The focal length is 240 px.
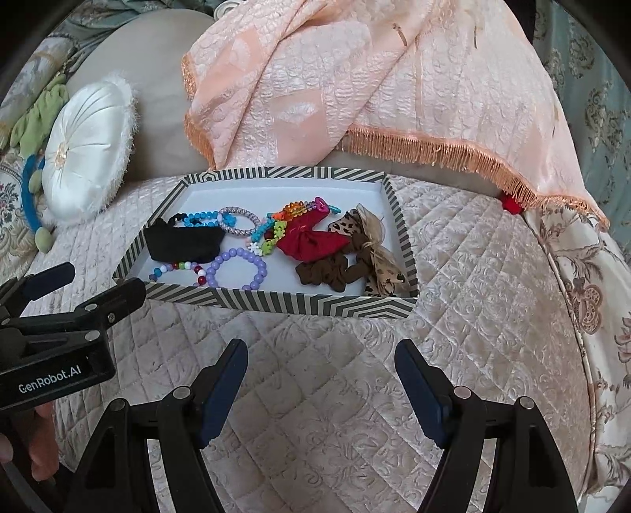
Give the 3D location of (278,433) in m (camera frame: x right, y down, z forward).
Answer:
(-0.030, 0.116, 0.158)

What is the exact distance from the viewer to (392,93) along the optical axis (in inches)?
11.40

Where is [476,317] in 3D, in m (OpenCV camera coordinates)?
(0.173, 0.040, 0.221)

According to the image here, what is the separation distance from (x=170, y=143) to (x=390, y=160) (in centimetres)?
48.7

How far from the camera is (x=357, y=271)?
230 mm

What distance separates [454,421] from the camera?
0.061 m

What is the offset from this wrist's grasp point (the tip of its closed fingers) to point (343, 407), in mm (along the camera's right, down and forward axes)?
(19, 63, 42)

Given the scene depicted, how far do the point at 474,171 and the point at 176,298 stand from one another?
502mm

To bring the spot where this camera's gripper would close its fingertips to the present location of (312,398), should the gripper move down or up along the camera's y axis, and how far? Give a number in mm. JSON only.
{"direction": "down", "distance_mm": 57}

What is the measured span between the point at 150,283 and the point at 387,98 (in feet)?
1.364

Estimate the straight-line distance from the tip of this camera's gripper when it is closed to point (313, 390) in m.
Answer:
0.074

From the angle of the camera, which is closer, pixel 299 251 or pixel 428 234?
pixel 299 251

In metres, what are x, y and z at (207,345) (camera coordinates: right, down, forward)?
(-0.103, 0.061, 0.206)

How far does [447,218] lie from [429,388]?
32.6cm

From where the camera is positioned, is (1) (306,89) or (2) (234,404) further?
(1) (306,89)

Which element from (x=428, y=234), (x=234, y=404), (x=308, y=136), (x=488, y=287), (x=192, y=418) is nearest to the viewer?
(x=192, y=418)

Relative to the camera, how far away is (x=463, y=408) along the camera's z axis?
0.199 ft

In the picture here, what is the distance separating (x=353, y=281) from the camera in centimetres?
24.3

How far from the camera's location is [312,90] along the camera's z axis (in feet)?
1.018

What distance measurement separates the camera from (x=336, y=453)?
0.481 ft

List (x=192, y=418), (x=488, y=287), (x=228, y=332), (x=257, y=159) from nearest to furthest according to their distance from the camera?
(x=192, y=418) → (x=228, y=332) → (x=488, y=287) → (x=257, y=159)

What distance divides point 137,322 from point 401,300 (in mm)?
277

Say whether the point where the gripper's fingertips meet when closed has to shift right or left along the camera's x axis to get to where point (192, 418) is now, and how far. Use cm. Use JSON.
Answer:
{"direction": "left", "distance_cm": 4.2}

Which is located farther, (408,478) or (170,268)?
(170,268)

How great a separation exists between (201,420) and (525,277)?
15.70 inches

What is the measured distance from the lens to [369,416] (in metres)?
0.166

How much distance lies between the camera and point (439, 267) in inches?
10.44
